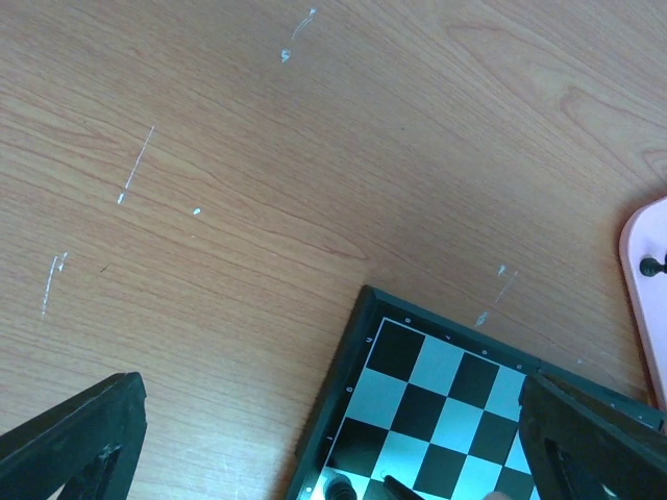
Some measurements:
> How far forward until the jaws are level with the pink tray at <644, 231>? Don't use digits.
nine inches
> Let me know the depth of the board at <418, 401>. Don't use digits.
ten inches
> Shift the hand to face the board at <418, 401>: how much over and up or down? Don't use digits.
two inches right; five inches down
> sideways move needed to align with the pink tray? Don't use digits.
ten inches right
